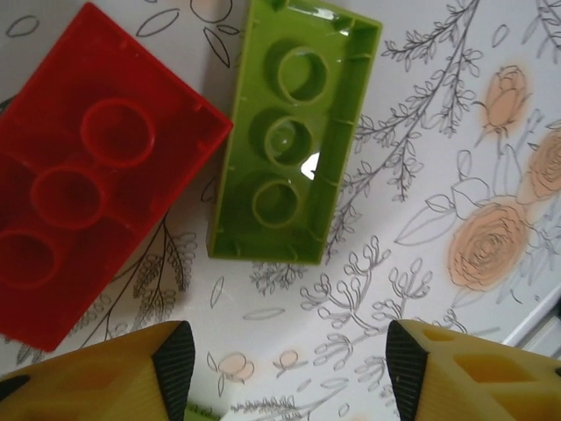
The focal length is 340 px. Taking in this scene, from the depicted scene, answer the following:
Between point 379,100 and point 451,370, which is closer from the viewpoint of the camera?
point 451,370

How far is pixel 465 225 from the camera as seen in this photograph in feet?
0.417

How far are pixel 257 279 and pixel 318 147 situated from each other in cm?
4.5

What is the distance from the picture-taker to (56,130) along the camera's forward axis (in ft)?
0.215

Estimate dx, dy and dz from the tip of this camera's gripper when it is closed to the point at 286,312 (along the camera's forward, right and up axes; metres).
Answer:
(0.023, -0.001, 0.000)

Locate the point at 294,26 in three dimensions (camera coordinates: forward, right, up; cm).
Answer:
(8.3, 0.3, 4.5)

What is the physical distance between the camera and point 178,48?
0.268 ft

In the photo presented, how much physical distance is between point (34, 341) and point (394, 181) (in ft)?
0.344

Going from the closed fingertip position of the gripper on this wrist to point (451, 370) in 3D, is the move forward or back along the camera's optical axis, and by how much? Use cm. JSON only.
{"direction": "back", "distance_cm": 3.1}

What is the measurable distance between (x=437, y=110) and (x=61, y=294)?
4.48 inches

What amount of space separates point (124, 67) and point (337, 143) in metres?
0.053

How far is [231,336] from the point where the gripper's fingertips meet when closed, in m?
0.028

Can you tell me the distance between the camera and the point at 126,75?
6.5 centimetres

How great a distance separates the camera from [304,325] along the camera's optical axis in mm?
121

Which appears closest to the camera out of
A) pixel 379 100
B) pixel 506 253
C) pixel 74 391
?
pixel 74 391

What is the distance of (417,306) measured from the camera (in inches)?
5.26

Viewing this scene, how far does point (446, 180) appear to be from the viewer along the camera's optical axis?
0.386 feet

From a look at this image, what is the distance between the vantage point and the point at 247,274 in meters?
0.107

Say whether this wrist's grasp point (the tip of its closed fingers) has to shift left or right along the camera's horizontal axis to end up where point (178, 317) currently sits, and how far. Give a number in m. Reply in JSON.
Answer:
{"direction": "left", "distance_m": 0.034}

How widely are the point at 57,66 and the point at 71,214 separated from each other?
28mm

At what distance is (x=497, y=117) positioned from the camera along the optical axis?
4.53 inches

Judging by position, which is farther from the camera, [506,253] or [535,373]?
[506,253]

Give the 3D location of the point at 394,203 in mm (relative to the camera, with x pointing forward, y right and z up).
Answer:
(114, 37, 2)

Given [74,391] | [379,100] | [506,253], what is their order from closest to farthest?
[74,391] → [379,100] → [506,253]

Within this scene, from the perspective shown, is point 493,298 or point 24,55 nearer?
point 24,55

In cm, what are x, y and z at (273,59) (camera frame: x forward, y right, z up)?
(8.4, -0.3, 3.7)

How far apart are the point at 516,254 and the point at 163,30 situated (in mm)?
152
